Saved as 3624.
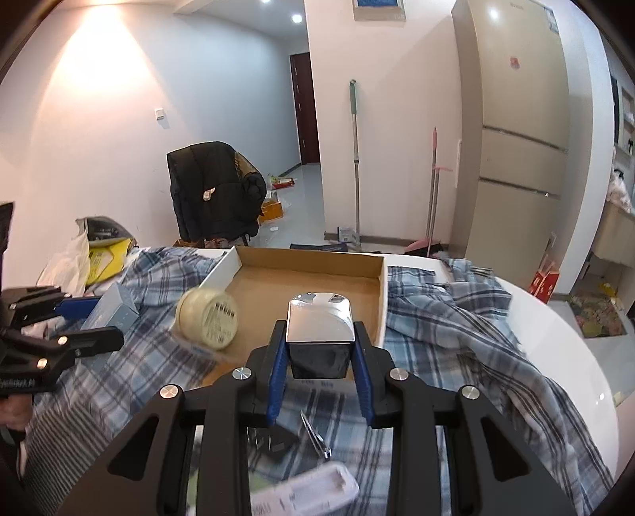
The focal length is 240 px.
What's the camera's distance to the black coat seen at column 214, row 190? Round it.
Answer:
In camera coordinates, the black coat seen at column 214, row 190 has a depth of 134 centimeters.
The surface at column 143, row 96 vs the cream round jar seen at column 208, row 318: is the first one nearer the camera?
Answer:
no
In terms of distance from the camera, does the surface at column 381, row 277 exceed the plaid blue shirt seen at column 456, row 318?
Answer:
yes
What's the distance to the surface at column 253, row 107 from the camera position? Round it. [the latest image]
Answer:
The camera's distance to the surface at column 253, row 107 comes out to 263 centimeters.
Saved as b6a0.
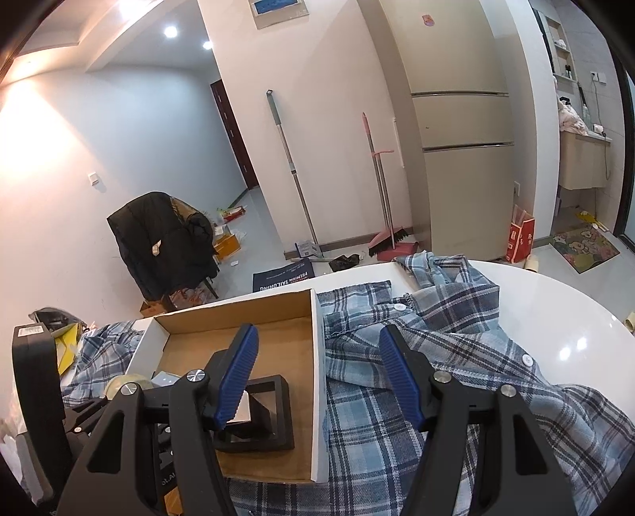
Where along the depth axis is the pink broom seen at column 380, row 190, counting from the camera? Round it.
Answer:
The distance from the camera to the pink broom seen at column 380, row 190 is 126 centimeters.
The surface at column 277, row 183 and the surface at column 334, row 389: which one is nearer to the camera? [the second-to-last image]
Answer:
Comparing the surface at column 277, row 183 with the surface at column 334, row 389, the nearer to the camera is the surface at column 334, row 389.
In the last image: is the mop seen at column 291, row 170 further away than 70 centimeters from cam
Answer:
yes
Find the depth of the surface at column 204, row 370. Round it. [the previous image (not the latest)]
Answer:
The depth of the surface at column 204, row 370 is 25 centimeters.
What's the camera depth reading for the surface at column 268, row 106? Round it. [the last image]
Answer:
The distance from the camera to the surface at column 268, row 106 is 122 centimeters.
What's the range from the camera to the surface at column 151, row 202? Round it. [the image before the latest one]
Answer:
The range from the camera to the surface at column 151, row 202 is 158 centimeters.
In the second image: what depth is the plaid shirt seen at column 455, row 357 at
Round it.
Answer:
The camera's distance to the plaid shirt seen at column 455, row 357 comes out to 16 centimeters.
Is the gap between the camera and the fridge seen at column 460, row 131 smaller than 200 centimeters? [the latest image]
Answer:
yes
